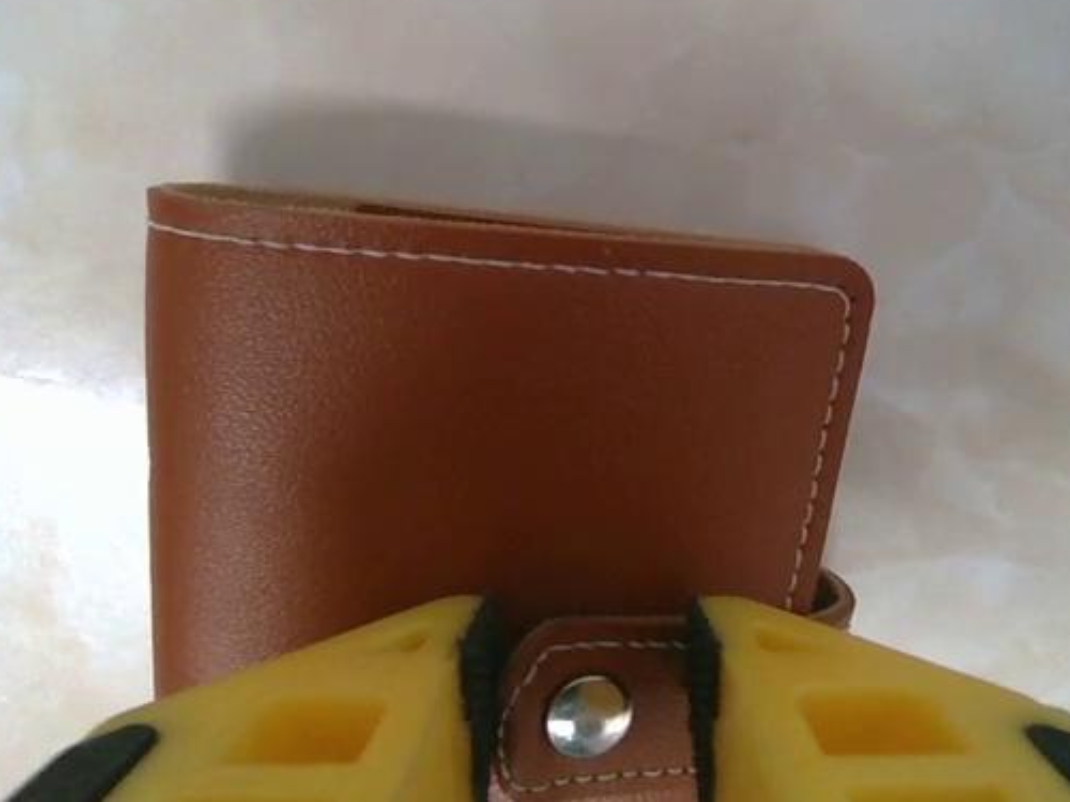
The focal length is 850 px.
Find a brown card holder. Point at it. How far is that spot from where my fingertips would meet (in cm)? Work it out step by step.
Where the fingertips would meet: pixel (594, 637), depth ≈ 9.3 cm
Brown card holder: pixel (414, 405), depth ≈ 8.1 cm
Ahead = object depth - fingertip depth = 8.1 - 9.3 = -1.2 cm
Right of the fingertips ≈ -1.7 cm
Down from the fingertips ≈ -2.7 cm
Straight-line distance = sqrt(ahead^2 + right^2 + down^2) = sqrt((-1.2)^2 + (-1.7)^2 + (-2.7)^2) = 3.4 cm
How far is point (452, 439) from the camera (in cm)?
8.2
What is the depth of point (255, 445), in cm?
8.0
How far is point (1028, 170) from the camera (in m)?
0.102
